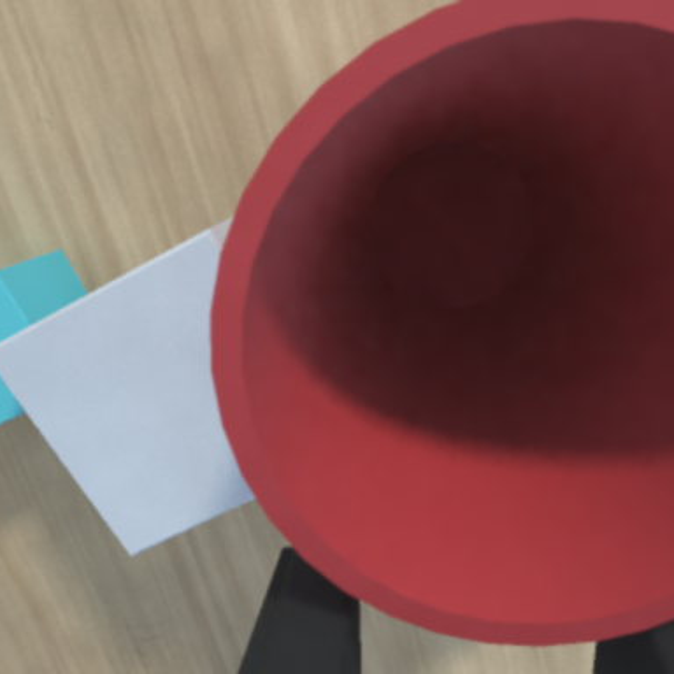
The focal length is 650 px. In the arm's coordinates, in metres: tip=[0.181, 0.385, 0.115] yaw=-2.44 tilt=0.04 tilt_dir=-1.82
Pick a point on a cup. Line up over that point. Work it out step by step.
Cup: pixel (537, 316)
Going straight down, the gripper lands at: (432, 388)
Error right in the picture ≈ 0.019 m
Error up in the picture ≈ 0.027 m
Picture right, in the arm's axes = (cos(yaw), sin(yaw)) = (cos(-2.44), sin(-2.44)) = (-0.764, -0.645)
Picture up, in the arm's axes = (-sin(yaw), cos(yaw)) = (0.645, -0.764)
Move = error right · picture right + error up · picture up = 0.019 · (-0.764, -0.645) + 0.027 · (0.645, -0.764) = (0.003, -0.033) m
New position = tip + move = (0.181, 0.385) + (0.003, -0.033) = (0.184, 0.352) m
Distance to move = √(0.003² + (-0.033)²) = 0.033 m
Lined up before the move (within 0.02 m)? 0.033 ≥ 0.02, so no
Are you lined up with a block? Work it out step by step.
Block: pixel (134, 395)
Going straight down, the gripper lands at: (432, 388)
Error right in the picture ≈ -0.059 m
Error up in the picture ≈ 0.018 m
Picture right, in the arm's axes = (cos(yaw), sin(yaw)) = (cos(-2.44), sin(-2.44)) = (-0.764, -0.645)
Picture up, in the arm's axes = (-sin(yaw), cos(yaw)) = (0.645, -0.764)
Move = error right · picture right + error up · picture up = -0.059 · (-0.764, -0.645) + 0.018 · (0.645, -0.764) = (0.057, 0.024) m
New position = tip + move = (0.181, 0.385) + (0.057, 0.024) = (0.238, 0.409) m
Distance to move = √(0.057² + 0.024²) = 0.062 m
Lined up (within 0.02 m)? 0.062 ≥ 0.02, so no
